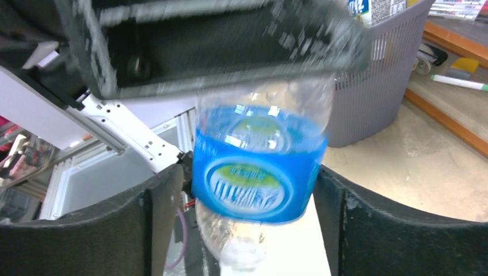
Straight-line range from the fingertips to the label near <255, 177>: 0.05 metres.
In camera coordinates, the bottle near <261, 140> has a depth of 0.10 metres.
